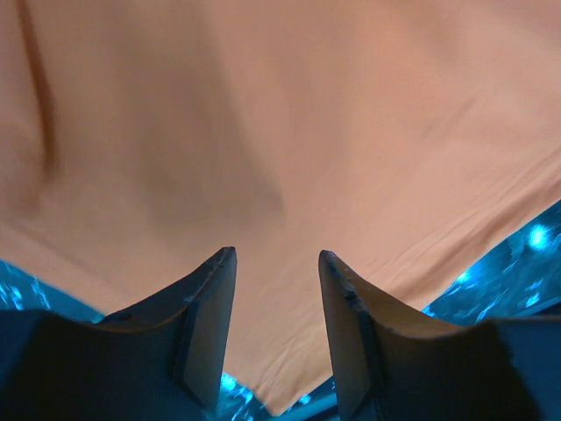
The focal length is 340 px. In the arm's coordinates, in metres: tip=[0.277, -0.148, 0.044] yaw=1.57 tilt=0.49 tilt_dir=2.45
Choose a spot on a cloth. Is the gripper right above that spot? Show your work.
Cloth: at (382, 133)
Going straight down, the gripper lands at: (257, 221)
Error right in the picture ≈ 0.065 m
Error up in the picture ≈ 0.043 m
Picture right, in the arm's axes = (cos(yaw), sin(yaw)) = (cos(1.57), sin(1.57)) = (0.001, 1.000)
Picture up, in the arm's axes = (-sin(yaw), cos(yaw)) = (-1.000, 0.001)
Move = error right · picture right + error up · picture up = 0.065 · (0.001, 1.000) + 0.043 · (-1.000, 0.001) = (-0.043, 0.065) m
Target = tip + move = (0.277, -0.148) + (-0.043, 0.065) = (0.234, -0.083) m
Distance to move = √((-0.043)² + 0.065²) = 0.078 m
Lined up (within 0.02 m)? 0.078 ≥ 0.02, so no
